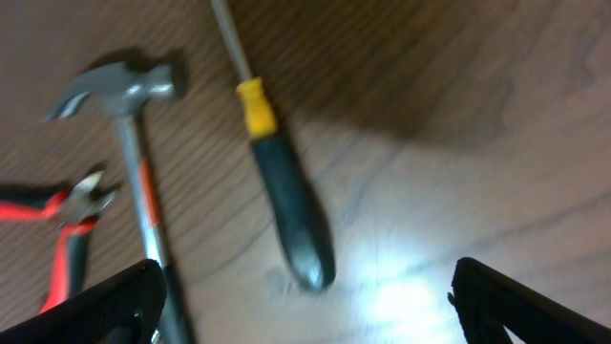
Input: To have a horizontal scan of the image reach the screwdriver at <304, 235> before the pliers at <60, 204>, should it begin at the right or left edge?
Output: right
Input: If the hammer at <126, 87> were slid straight toward the screwdriver at <304, 235>, would it move right or left across the image?
Output: right
Input: Is it true that the hammer at <126, 87> is anywhere but the right half of the image?
Output: yes
